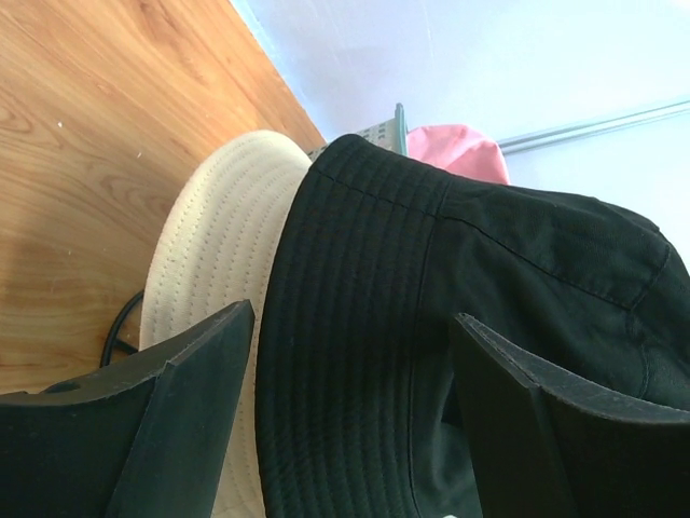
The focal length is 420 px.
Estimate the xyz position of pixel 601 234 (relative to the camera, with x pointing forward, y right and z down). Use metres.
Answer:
(0.166, 0.099, -0.011)

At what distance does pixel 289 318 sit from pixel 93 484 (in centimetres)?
8.4

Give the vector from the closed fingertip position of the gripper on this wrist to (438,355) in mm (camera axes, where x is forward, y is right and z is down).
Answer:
(1, 32, 15)

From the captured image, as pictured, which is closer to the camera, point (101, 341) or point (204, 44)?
point (101, 341)

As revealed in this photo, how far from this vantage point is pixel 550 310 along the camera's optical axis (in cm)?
15.3

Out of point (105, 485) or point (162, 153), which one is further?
point (162, 153)

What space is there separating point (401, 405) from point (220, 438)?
0.062 metres

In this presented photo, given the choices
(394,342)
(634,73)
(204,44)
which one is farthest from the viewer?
(634,73)

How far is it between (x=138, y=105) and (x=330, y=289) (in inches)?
10.52

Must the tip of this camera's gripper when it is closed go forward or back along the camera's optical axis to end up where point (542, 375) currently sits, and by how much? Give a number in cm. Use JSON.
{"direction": "back", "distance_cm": 6.1}

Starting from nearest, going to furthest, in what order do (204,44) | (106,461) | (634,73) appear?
(106,461), (204,44), (634,73)

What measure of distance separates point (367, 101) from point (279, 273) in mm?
718

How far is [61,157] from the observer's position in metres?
0.247

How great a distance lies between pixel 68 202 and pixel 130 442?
0.747 ft

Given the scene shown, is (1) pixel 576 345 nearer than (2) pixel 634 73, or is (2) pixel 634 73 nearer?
(1) pixel 576 345

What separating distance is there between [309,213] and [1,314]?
16.3 cm

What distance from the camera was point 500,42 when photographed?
0.692 metres

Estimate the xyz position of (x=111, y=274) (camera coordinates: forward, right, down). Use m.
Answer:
(0.266, -0.153, 0.008)

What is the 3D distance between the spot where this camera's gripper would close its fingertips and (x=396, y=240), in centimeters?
3.2

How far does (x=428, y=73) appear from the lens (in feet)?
2.429

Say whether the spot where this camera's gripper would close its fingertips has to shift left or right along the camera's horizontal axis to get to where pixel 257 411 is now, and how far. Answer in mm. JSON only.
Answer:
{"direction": "left", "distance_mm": 31}

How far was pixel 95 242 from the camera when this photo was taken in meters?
0.258

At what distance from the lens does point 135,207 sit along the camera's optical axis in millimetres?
297

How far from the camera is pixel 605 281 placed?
0.529 feet

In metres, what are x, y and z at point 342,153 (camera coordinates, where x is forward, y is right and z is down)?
(0.175, -0.004, -0.045)

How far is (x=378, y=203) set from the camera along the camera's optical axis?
0.161 metres

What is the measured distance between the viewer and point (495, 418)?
0.099 m
